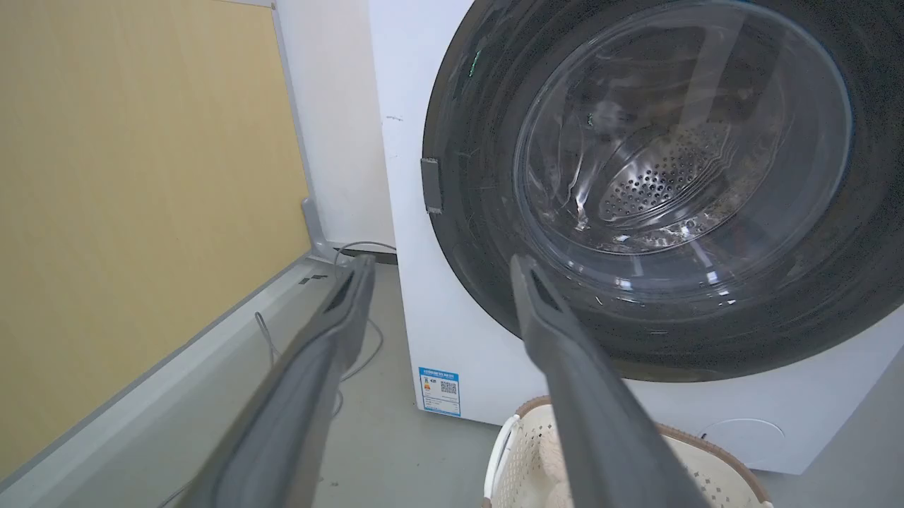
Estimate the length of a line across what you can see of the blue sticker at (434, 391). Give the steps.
True size ≈ 7.0 cm
Endpoints: (421, 392), (459, 390)
Apparent size = √((459 − 421)² + (392 − 390)²) = 38 px
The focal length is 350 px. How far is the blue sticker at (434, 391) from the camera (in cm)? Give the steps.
Depth = focal length × true size / apparent size = 350 × 7.0 / 38 = 64.5 cm
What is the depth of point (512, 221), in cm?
42.2
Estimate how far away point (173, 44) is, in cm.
66.1
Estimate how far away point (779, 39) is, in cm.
28.5
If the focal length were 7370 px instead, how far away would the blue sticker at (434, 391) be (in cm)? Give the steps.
Depth = focal length × true size / apparent size = 7370 × 7.0 / 38 = 1357.6 cm
